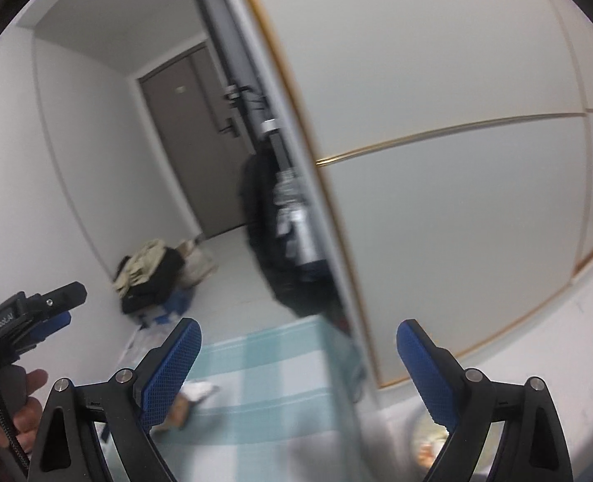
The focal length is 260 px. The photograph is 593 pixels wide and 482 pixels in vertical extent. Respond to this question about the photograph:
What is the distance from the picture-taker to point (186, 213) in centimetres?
231.1

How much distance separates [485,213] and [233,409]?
0.494 metres

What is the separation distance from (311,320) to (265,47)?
1.376 feet

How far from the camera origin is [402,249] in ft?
1.146

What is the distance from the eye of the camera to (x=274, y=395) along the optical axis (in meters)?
0.311

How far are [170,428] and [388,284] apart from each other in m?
0.428

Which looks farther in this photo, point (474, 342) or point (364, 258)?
point (474, 342)

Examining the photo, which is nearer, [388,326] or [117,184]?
[388,326]

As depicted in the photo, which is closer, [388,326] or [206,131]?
[388,326]

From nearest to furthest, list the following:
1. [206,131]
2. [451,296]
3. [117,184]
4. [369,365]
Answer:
1. [451,296]
2. [369,365]
3. [117,184]
4. [206,131]

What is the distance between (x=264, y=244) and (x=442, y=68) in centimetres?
44.8

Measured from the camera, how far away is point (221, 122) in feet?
6.543

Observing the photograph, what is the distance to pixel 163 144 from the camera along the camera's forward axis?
2059mm

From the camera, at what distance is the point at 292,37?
0.777 ft

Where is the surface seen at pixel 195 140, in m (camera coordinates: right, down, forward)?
(-0.915, -0.922, 2.058)

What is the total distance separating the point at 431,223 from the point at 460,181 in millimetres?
79

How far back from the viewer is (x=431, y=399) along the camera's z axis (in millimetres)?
68

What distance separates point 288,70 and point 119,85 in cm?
235.3

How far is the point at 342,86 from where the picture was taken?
0.874ft

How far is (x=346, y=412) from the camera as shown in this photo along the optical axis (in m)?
0.322

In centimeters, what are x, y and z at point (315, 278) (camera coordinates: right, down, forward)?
(3.7, 7.1, 48.0)

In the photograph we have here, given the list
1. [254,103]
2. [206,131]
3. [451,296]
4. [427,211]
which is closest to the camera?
[427,211]

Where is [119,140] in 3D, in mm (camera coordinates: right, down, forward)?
(-1373, -792, 1504)
